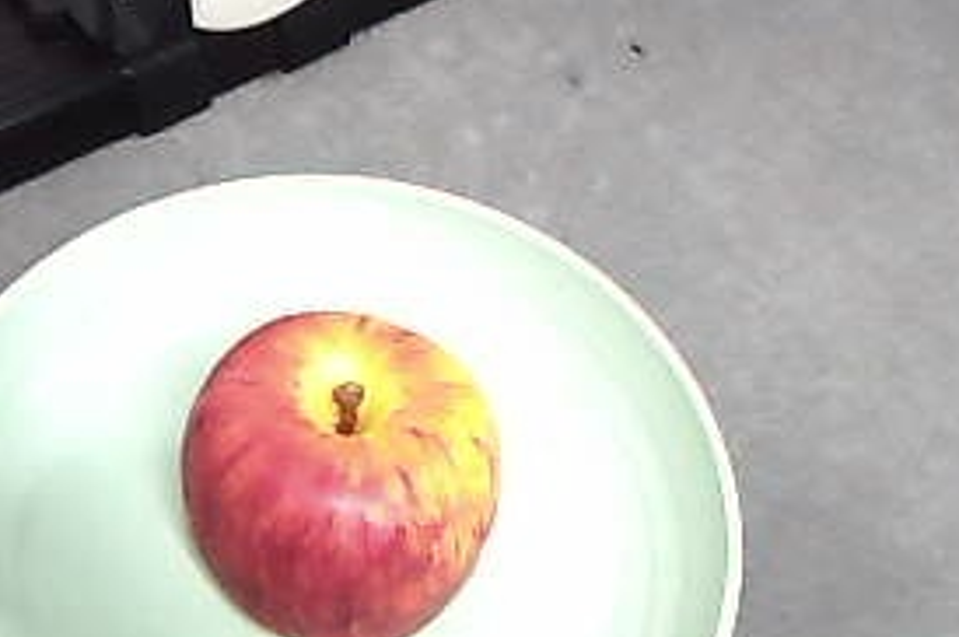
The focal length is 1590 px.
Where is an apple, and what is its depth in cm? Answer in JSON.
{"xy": [344, 477], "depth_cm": 33.4}
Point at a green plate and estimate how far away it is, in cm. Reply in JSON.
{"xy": [64, 589], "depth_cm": 38.5}
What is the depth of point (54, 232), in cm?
43.8
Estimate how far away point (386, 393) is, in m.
0.346
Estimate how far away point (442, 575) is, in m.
0.355
